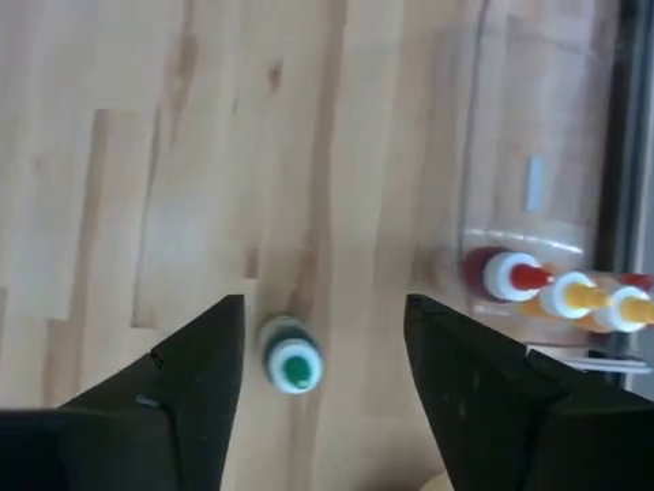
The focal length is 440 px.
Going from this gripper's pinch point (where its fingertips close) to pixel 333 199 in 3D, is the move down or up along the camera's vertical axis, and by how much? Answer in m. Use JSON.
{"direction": "up", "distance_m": 0.053}

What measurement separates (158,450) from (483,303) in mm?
340

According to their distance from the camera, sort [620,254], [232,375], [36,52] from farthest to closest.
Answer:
[620,254] → [36,52] → [232,375]

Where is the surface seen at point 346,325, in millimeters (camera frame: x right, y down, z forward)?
(14, 61, 340)

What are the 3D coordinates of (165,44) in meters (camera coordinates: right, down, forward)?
(-0.120, -0.149, 0.319)

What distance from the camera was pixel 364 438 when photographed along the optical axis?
34.1 centimetres

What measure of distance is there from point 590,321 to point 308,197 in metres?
0.201

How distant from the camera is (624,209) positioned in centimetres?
37.5

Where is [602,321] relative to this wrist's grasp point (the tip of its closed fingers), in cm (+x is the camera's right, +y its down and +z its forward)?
(16.0, 2.6, 16.4)

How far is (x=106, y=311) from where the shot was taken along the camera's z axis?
307mm

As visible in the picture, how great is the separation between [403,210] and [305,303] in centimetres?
10.4

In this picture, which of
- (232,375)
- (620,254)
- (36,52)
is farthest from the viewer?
(620,254)

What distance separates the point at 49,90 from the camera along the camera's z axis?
302 mm

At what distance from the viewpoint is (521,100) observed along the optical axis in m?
0.371

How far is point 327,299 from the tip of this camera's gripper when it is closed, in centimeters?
22.9

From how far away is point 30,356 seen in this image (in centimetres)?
29.7

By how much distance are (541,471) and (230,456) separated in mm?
304

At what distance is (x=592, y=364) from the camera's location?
37.6cm

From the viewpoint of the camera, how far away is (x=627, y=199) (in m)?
0.376

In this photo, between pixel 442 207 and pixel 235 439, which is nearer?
pixel 235 439

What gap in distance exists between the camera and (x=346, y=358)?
34.0cm

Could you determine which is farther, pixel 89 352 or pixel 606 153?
pixel 606 153

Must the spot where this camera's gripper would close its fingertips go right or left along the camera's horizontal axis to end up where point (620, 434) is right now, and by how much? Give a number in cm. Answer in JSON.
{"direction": "right", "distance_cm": 3.0}

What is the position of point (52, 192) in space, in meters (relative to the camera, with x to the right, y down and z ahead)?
(-0.197, -0.038, 0.302)

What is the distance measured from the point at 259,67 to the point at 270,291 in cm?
16.9

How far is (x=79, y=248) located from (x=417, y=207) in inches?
10.00
